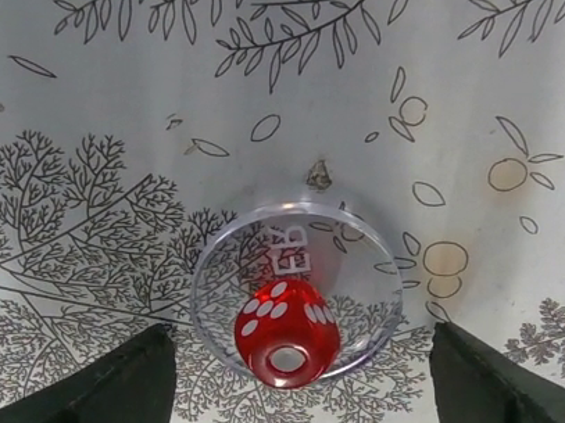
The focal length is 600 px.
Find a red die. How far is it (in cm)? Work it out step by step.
Position in the image: (285, 323)
Endpoints: (258, 292), (316, 378)
Size in the image = √((316 − 258)² + (378 − 292)²) = 104 px
Physical size ≈ 2.3 cm
Depth = focal length × physical size / size in the image = 600 × 2.3 / 104 = 13.3 cm
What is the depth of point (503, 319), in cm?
15.3
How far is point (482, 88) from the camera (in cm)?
12.1
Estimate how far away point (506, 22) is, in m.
0.114
